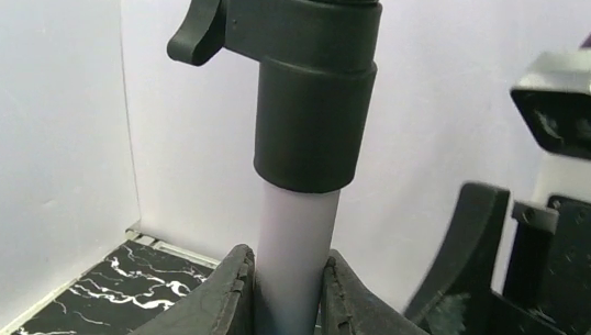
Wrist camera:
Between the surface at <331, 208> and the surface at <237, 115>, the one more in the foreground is the surface at <331, 208>.
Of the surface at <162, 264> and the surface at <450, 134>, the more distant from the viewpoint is the surface at <162, 264>.
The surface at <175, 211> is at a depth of 74.9 cm.
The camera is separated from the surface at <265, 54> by 9.8 cm.
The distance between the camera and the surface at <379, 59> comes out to 55.6 cm.
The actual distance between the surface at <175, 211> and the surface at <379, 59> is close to 39.6 cm.
